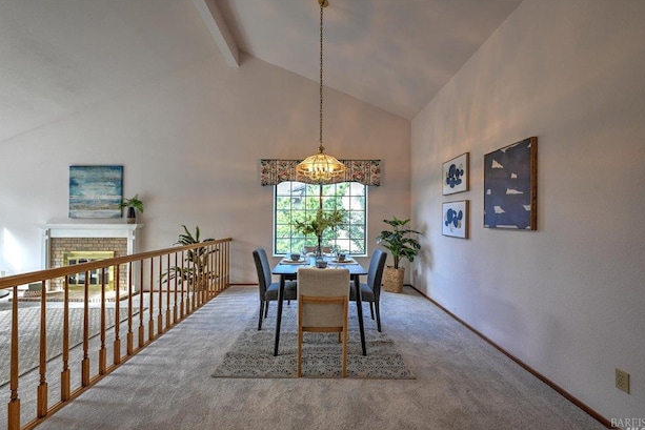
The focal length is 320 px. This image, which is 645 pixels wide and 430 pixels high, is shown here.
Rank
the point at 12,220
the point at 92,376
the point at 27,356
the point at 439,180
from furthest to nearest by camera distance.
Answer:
the point at 12,220 → the point at 439,180 → the point at 27,356 → the point at 92,376

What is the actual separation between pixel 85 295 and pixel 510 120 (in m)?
3.67

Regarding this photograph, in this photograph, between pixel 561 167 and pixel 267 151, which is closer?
pixel 561 167

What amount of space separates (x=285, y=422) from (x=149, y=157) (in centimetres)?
511

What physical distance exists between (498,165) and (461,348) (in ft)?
5.62

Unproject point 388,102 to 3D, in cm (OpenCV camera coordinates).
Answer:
(107, -183, 520)

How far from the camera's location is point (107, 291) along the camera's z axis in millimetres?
5330

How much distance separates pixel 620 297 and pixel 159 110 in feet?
20.6

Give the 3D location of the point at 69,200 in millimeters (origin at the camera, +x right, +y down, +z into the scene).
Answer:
(-4375, -254, 5476)

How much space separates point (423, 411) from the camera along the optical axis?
1983 millimetres

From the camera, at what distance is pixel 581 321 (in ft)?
6.69

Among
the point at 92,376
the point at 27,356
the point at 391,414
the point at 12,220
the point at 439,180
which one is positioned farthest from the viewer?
the point at 12,220

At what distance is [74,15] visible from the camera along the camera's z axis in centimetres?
368

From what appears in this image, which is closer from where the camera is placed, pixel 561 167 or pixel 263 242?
pixel 561 167

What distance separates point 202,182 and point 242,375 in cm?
392

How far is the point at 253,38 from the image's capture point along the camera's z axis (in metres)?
4.87

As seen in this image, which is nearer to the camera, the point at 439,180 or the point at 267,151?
the point at 439,180

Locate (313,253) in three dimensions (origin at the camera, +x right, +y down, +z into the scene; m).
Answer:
(-0.12, 0.50, 4.07)

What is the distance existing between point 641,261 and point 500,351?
4.92ft

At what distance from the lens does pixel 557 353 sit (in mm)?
2232

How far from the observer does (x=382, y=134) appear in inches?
220

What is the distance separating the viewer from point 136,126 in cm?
552

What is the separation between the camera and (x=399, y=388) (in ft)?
7.34
